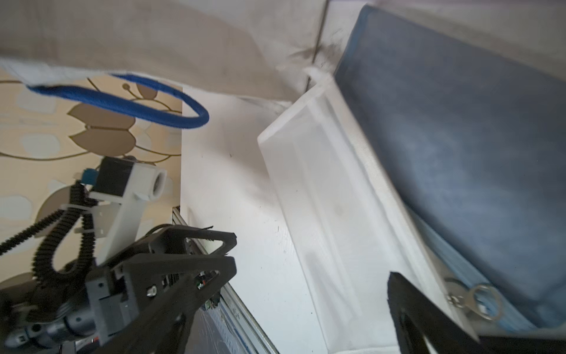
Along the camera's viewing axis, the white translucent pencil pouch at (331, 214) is 23 cm out.
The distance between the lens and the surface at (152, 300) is 17 cm.
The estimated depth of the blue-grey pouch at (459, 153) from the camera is 14 cm.
